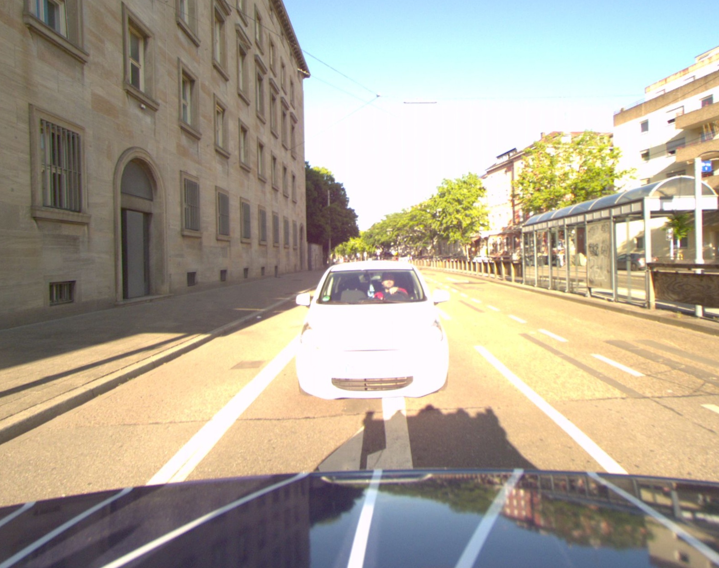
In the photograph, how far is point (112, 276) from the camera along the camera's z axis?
11886mm

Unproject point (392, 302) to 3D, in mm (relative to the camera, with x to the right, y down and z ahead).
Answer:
(444, 235, 5404)

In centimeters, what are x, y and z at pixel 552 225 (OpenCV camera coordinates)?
(685, -210, 1431)

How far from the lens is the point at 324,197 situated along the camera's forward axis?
57.8 m

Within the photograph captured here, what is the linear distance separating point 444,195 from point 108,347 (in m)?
64.3

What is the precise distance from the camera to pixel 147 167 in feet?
44.2

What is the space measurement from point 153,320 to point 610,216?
1207 centimetres

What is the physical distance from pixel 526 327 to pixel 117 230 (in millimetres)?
11067

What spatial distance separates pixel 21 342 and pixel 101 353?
6.34 feet

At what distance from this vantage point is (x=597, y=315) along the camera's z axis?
33.1ft

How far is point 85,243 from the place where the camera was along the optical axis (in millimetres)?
10780

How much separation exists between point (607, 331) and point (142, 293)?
13179 mm

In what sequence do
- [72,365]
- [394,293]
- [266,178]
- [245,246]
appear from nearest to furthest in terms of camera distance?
[394,293] → [72,365] → [245,246] → [266,178]

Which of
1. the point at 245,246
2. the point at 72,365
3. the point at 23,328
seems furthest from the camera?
the point at 245,246

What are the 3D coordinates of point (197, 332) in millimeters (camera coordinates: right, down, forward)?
(-3545, 1043, 9400)

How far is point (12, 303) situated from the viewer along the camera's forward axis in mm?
8751

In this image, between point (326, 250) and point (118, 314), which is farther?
point (326, 250)

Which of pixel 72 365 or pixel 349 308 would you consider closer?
pixel 349 308

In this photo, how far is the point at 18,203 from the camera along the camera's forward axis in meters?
8.86

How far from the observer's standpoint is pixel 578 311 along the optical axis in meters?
10.8

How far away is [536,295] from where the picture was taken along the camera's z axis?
14.7 metres

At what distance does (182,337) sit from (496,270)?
1715cm

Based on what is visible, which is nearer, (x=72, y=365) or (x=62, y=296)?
(x=72, y=365)
